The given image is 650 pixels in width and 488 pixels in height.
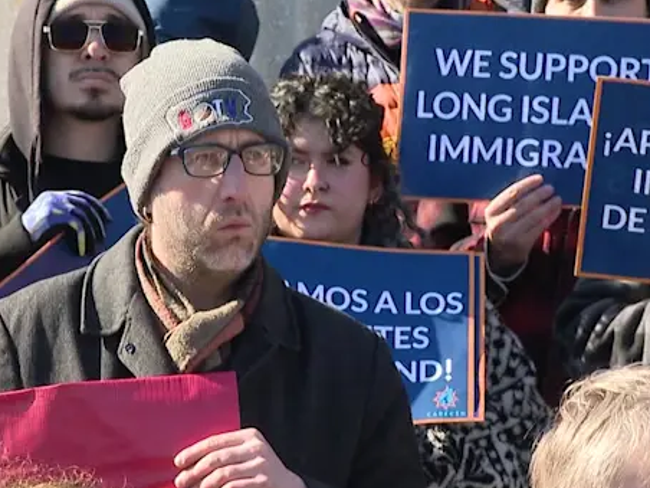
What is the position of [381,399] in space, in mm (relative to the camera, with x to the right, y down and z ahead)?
(112, 306, 4767)

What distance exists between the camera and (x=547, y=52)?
6.27 m

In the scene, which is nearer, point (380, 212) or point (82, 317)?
point (82, 317)

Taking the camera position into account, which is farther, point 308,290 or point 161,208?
point 308,290

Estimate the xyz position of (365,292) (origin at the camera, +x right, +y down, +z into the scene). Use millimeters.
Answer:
(101, 120, 5958)

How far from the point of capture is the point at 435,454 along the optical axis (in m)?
5.71

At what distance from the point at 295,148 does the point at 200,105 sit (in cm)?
137

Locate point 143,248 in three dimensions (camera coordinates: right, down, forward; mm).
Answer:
(-365, 9, 4856)

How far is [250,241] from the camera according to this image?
4.72m

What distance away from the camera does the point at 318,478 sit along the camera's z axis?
4.69m

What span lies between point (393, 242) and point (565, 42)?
0.69 m

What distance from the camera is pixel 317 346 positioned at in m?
4.76

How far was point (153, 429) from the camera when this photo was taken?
4516mm

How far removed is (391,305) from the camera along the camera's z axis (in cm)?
596

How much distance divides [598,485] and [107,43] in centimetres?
268

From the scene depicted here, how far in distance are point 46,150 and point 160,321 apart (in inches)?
66.8

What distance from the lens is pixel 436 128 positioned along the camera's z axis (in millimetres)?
6242

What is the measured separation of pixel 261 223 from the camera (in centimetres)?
476

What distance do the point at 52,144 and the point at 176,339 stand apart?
179 centimetres

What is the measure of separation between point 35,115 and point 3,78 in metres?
4.09
